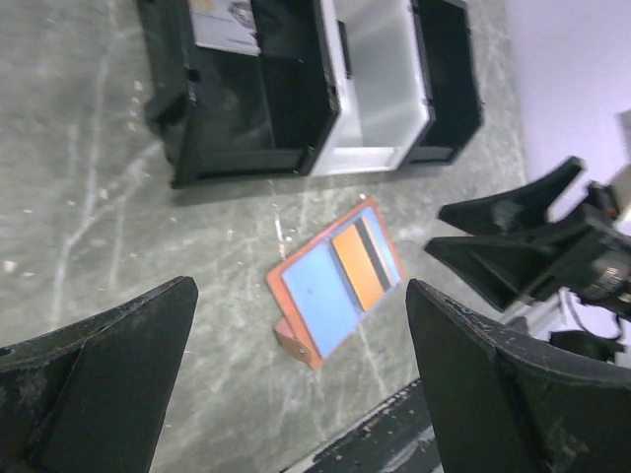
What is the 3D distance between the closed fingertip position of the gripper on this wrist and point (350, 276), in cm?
23.8

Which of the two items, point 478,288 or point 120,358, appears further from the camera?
point 478,288

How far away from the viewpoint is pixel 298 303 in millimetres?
343

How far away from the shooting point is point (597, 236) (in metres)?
0.24

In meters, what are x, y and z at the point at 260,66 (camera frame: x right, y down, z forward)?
(-0.047, -0.151, 0.336)

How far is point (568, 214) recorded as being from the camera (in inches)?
10.35

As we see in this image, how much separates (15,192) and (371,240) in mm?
299

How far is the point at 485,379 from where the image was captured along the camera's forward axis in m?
0.08

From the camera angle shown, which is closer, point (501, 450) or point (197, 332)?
point (501, 450)

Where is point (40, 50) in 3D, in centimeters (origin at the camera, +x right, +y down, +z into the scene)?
(-17.0, -11.7, 23.7)

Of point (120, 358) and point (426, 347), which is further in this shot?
point (426, 347)

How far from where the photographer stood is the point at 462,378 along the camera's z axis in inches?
3.65

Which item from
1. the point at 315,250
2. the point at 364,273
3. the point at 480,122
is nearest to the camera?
the point at 315,250

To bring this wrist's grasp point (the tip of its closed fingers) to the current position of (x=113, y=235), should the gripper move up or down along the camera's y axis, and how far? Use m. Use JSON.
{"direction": "up", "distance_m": 0.021}

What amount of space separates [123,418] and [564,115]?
85.7 cm

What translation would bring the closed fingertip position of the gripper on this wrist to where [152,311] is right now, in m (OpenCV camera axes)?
(-0.047, 0.002, -0.040)

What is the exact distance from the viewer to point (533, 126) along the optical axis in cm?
76.1

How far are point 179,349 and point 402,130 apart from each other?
1.053ft

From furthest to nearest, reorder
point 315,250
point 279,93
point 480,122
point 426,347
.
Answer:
point 480,122 → point 315,250 → point 279,93 → point 426,347

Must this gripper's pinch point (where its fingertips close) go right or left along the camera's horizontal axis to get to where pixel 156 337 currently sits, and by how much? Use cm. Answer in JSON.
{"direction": "left", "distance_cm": 4.7}

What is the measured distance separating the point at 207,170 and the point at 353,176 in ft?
0.62

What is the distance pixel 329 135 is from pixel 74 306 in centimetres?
21.5

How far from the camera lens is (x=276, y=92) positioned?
1.089ft

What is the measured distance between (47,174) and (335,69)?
0.682ft

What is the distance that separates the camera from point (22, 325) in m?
0.22

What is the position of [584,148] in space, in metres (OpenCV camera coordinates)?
(0.497, -0.167, 0.704)

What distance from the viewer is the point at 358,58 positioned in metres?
0.41
